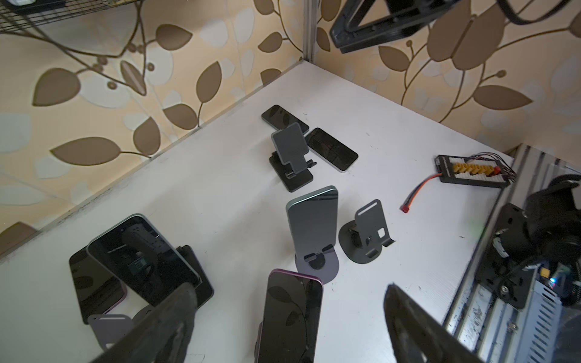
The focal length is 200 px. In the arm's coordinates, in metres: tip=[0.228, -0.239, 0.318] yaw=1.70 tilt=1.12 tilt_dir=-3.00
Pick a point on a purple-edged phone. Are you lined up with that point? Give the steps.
Purple-edged phone: at (287, 339)
Going straight down, the gripper lands at: (293, 325)
Gap right in the picture ≈ -0.008 m
Gap up in the picture ≈ -0.014 m
Picture right, in the arm's axes = (cos(yaw), sin(yaw)) = (cos(1.70), sin(1.70)) = (-0.129, 0.992)
Picture up, in the arm's axes = (-sin(yaw), cos(yaw)) = (-0.992, -0.129)
Move = gap right × picture right + gap up × picture up = -0.008 × (-0.129, 0.992) + (-0.014) × (-0.992, -0.129) = (0.015, -0.006) m
Target = tip + move = (0.228, -0.239) + (0.015, -0.006) = (0.243, -0.245) m
Length of the move = √(0.015² + (-0.006)²) = 0.016 m
Lined up (within 0.02 m)? 0.016 < 0.02, so yes
